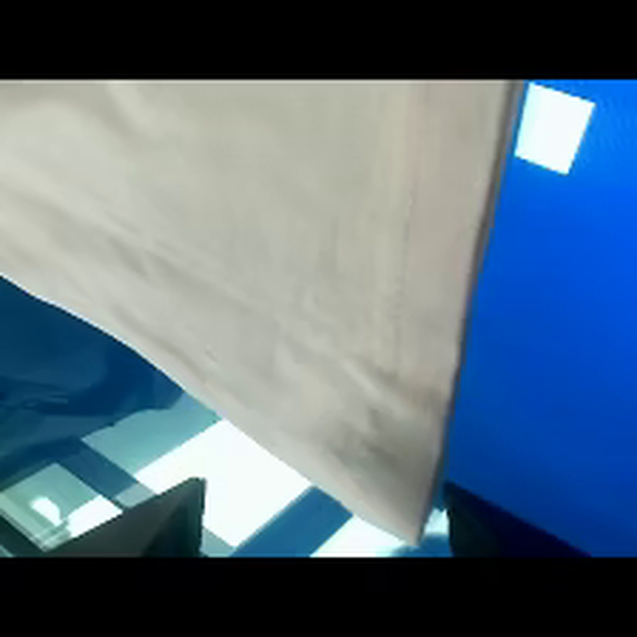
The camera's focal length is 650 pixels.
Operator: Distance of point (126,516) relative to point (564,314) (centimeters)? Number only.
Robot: 9.7
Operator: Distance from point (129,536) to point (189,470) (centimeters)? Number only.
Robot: 11.1
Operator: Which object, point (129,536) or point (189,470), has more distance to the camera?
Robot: point (189,470)
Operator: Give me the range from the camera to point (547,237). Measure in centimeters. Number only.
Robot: 12.5
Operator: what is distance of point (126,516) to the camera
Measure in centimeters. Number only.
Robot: 13.3
